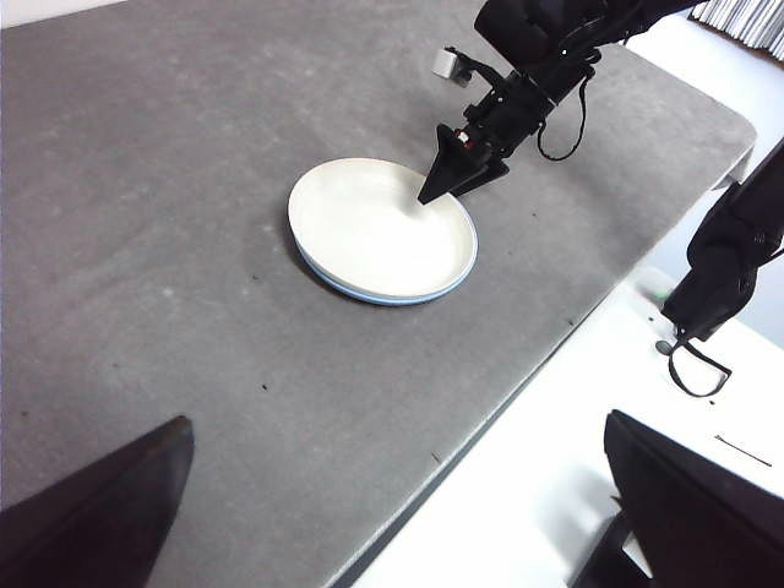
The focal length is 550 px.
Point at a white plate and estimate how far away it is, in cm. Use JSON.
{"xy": [385, 248], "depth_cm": 59.1}
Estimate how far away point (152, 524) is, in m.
0.106
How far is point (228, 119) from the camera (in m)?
0.693
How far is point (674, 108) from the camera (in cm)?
91.0
